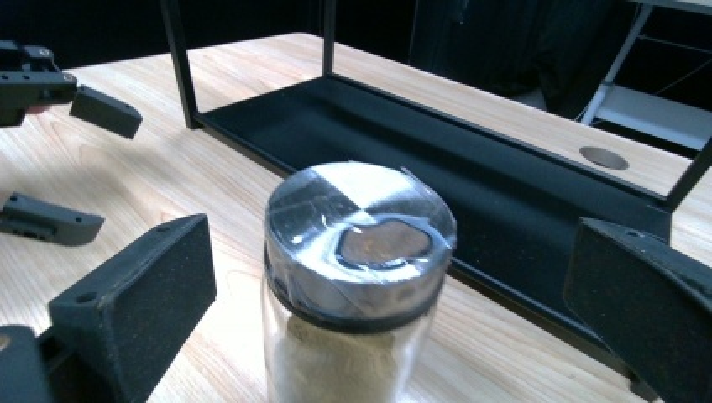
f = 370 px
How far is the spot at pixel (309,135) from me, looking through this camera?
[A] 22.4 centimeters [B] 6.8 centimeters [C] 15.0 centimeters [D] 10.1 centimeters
A
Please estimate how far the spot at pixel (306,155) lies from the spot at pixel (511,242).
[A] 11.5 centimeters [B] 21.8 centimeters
A
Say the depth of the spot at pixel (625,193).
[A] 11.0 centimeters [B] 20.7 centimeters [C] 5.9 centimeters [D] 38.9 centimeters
B
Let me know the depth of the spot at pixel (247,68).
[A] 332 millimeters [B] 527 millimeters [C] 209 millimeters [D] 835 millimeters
A
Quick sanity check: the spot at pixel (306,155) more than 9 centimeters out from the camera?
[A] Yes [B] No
A
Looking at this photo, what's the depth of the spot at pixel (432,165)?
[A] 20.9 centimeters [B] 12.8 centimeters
A
